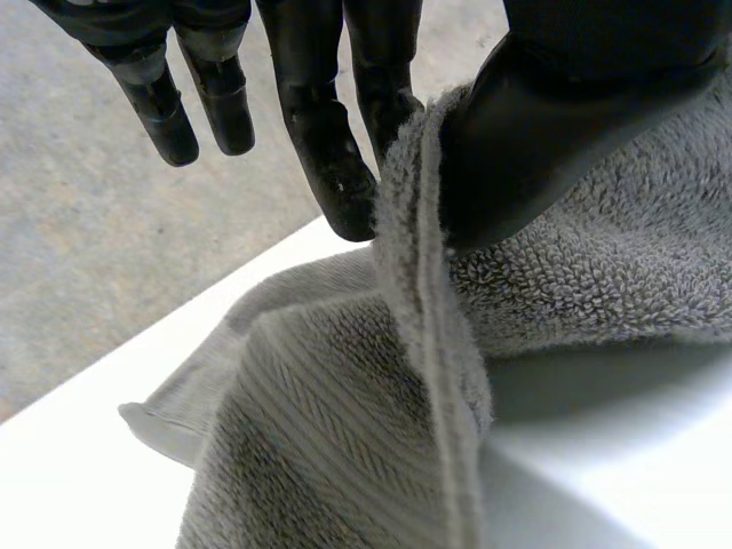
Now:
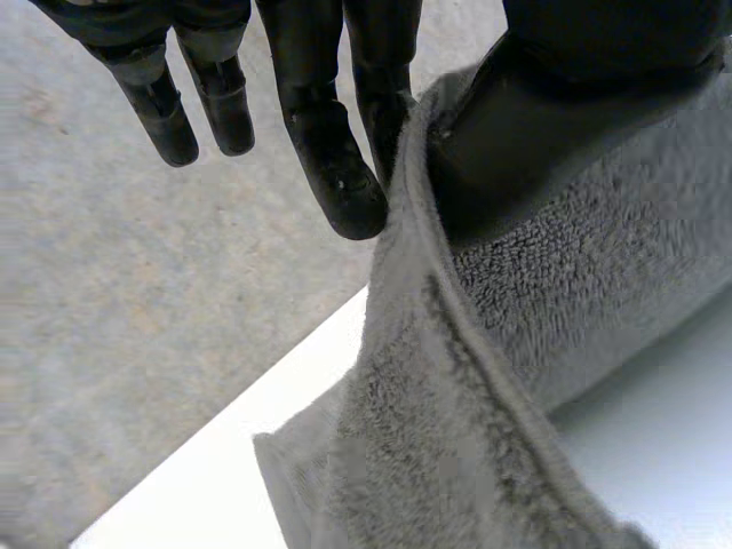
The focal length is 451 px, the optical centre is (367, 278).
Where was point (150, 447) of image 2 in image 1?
[55, 365]
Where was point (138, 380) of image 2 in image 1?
[47, 298]
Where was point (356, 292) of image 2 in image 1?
[282, 238]
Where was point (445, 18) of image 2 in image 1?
out of view
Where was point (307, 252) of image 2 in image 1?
[235, 192]
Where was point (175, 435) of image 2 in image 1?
[82, 356]
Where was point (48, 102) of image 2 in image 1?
out of view
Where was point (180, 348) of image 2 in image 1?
[93, 272]
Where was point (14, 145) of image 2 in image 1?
out of view
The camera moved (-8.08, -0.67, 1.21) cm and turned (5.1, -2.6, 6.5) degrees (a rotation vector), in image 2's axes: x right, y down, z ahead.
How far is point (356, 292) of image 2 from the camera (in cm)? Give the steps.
In image 1: (282, 238)
Lens distortion: small
With the camera's turn undone = (282, 238) rotated by (-5.1, 2.6, -6.5) degrees = (302, 287)
Parallax in x = 302 - 356 = -54 px
Pixels from centre = 302 - 367 = -65 px
Depth = (focal length * move right - pixels from centre * move ahead) / parallax = (451 * (-8.08) - (-65) * 1.21) / (-54) = (-3644.08 - (-78.65)) / (-54) = -3565.43 / (-54) = 66.0 cm
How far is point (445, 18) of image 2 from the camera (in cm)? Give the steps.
In image 1: out of view, so can't triangulate
Estimated depth ≈ 72.4 cm
